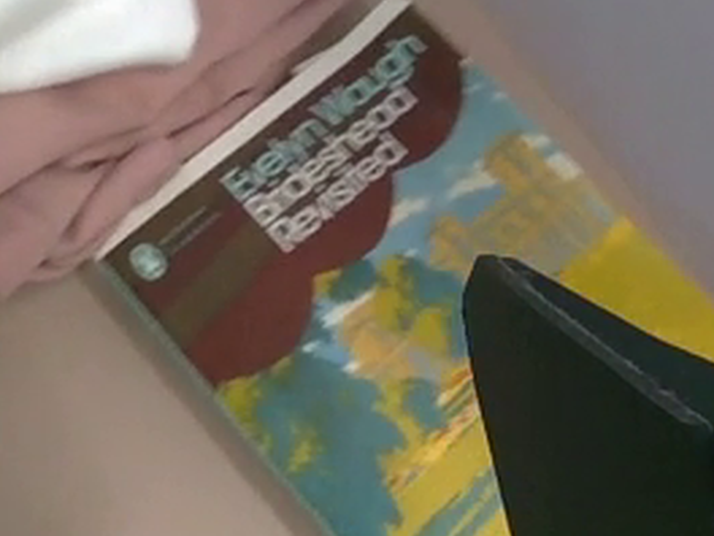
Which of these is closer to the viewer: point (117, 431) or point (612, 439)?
That's point (612, 439).

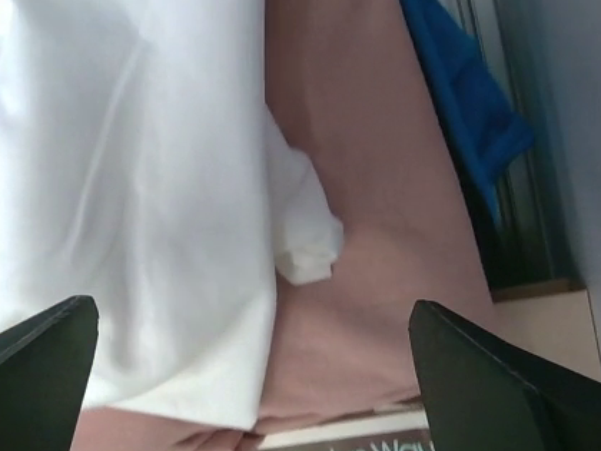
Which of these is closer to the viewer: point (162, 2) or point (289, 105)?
That's point (162, 2).

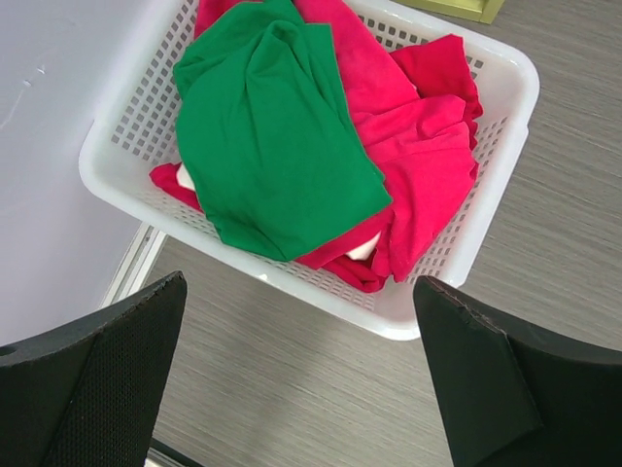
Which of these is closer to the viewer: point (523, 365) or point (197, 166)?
That's point (523, 365).

